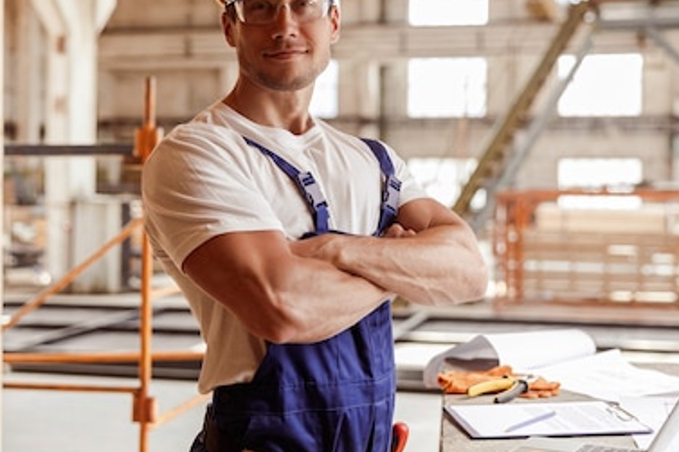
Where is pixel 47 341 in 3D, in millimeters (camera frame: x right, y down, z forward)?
(-3073, 1210, 10881)

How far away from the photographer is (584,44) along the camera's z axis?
44.4 feet

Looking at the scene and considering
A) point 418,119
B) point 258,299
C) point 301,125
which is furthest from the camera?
point 418,119

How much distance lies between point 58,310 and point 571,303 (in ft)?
22.3

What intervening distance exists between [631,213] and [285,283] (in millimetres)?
12391

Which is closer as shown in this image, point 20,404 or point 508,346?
point 508,346

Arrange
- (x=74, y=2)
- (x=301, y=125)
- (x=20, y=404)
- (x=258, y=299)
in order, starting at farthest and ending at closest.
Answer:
(x=74, y=2)
(x=20, y=404)
(x=301, y=125)
(x=258, y=299)

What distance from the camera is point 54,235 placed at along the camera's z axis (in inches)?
669

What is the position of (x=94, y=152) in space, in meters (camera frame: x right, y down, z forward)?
(-1.47, -0.44, 6.12)

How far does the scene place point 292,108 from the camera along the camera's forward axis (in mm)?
2484

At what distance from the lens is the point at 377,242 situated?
2.27m

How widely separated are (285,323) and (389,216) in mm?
544

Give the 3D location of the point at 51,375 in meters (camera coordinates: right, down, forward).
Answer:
(-2.66, 1.38, 9.56)

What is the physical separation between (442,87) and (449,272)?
811 inches

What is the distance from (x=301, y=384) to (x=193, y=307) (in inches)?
14.1

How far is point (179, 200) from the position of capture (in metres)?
2.19

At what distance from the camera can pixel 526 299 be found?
13158mm

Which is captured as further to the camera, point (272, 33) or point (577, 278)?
point (577, 278)

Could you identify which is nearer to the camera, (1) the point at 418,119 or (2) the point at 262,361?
(2) the point at 262,361

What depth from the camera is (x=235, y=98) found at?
2473 millimetres

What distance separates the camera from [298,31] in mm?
2356

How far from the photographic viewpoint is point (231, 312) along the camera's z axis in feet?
7.40

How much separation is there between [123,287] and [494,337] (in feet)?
44.5
